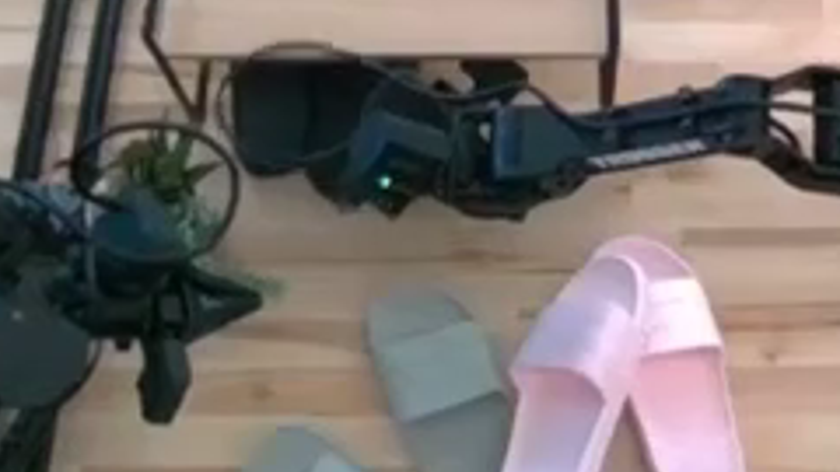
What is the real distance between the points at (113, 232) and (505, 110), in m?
0.304
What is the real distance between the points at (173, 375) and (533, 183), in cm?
29.8
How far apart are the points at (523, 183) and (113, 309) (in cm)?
31.0
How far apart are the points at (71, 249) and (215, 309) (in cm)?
10.9
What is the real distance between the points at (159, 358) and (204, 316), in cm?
8.3
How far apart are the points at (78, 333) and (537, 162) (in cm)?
34.5
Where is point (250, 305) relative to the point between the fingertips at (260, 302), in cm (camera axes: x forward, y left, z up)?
-1.1, 0.5, 0.0
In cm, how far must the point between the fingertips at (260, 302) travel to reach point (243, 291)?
1.8
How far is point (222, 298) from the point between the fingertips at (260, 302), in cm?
3.7
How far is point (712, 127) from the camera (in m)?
0.779
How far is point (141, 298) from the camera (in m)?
0.760
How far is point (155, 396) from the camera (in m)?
0.728
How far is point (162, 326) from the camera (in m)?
0.774
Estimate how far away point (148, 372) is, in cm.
73.1
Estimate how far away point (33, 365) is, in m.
0.668
